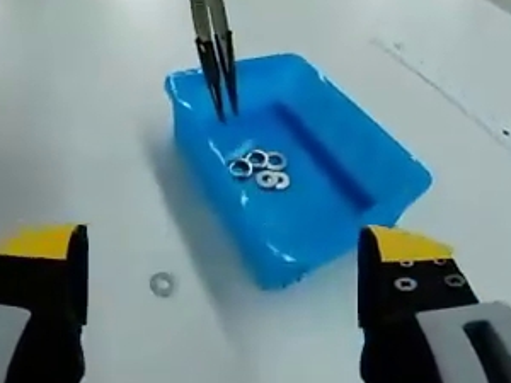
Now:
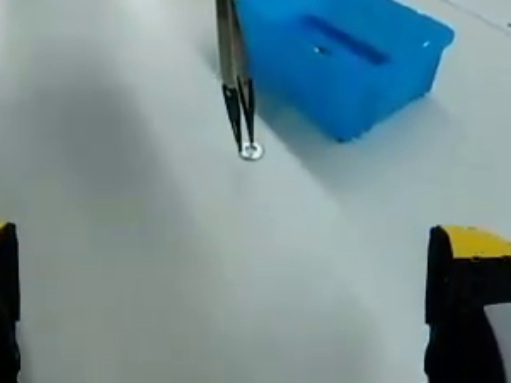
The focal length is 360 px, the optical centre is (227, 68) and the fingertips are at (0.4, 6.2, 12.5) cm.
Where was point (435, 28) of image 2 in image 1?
[412, 167]
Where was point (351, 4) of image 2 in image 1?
[326, 105]
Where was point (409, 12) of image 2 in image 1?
[387, 138]
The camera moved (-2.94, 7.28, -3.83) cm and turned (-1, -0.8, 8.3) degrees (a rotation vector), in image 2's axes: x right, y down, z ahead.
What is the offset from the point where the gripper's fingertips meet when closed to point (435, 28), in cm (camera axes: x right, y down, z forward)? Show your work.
Match in image 1: (412, 167)
Lens distortion: too large to triangulate
Estimated depth ≈ 24.2 cm
Right of the camera ≈ 15.9 cm
Down from the camera ≈ -3.1 cm
From the fingertips = (right, down, depth) - fingertips = (15.9, -3.1, 24.2) - (0.4, 6.2, 12.5) = (15.5, -9.3, 11.7) cm
Would closing now pinch that exact spot? no
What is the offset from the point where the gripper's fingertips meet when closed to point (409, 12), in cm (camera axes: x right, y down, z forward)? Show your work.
Match in image 1: (387, 138)
Lens distortion: too large to triangulate
Estimated depth ≈ 26.3 cm
Right of the camera ≈ 14.7 cm
Down from the camera ≈ -4.6 cm
From the fingertips = (right, down, depth) - fingertips = (14.7, -4.6, 26.3) - (0.4, 6.2, 12.5) = (14.3, -10.8, 13.8) cm
Would closing now pinch that exact spot? no
